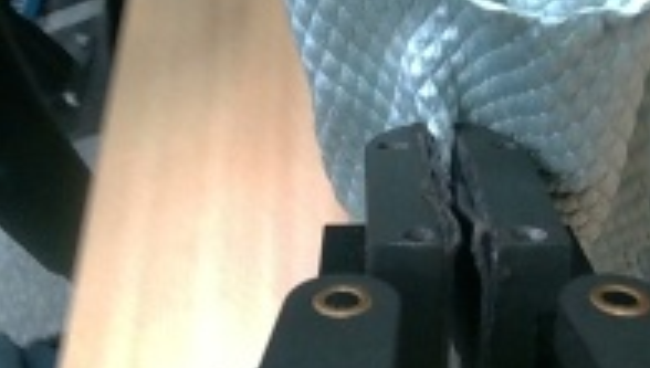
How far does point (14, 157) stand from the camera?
339 millimetres

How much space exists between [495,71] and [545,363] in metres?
0.04

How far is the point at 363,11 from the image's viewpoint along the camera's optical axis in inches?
3.87

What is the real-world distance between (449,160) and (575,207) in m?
0.02

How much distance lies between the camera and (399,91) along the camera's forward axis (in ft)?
0.34

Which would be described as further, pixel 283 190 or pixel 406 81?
pixel 283 190

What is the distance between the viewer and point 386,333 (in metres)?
0.07

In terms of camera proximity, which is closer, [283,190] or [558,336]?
[558,336]

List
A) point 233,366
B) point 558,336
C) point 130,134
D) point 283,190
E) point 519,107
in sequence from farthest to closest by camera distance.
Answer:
1. point 130,134
2. point 283,190
3. point 233,366
4. point 519,107
5. point 558,336

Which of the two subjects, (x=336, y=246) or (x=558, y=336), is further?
(x=336, y=246)

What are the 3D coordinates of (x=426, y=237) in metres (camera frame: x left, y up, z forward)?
(-0.011, -0.006, 0.079)

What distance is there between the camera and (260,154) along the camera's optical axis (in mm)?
240

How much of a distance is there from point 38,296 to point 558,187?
119.8 centimetres

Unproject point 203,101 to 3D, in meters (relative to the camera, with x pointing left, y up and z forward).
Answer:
(0.043, 0.030, 0.264)

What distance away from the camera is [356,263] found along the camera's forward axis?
8.7 centimetres

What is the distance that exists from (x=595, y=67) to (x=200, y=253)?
168 millimetres

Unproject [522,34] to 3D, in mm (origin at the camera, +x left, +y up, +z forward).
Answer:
(-24, 18, 84)

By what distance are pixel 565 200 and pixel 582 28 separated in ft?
0.08

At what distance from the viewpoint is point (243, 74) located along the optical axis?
26.2 centimetres

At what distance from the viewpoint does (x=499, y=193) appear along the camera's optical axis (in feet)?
0.27

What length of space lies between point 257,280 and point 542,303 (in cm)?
14.7

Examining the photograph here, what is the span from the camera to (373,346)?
0.07 metres

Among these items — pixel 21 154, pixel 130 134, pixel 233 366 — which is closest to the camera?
pixel 233 366
